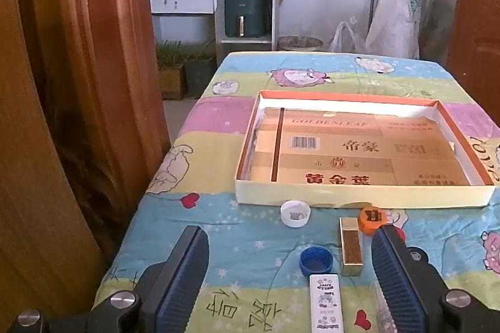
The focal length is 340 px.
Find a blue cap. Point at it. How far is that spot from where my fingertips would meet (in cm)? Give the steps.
Where the fingertips would meet: pixel (291, 232), depth ≈ 13.1 cm
Blue cap: pixel (316, 261), depth ≈ 29.9 cm
Forward = object depth - fingertip depth = 29.9 - 13.1 = 16.8 cm
Right of the fingertips ≈ 2.2 cm
Down from the fingertips ≈ 7.3 cm
Distance = sqrt(forward^2 + right^2 + down^2) = sqrt(16.8^2 + 2.2^2 + 7.3^2) = 18.4 cm
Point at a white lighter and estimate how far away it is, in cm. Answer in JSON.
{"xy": [327, 316], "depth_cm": 24.4}
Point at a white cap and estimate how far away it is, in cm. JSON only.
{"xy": [295, 214], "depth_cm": 35.0}
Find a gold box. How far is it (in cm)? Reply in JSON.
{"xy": [351, 245], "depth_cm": 30.0}
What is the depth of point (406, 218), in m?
0.35
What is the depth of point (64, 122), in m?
0.28
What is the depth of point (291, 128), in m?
0.50
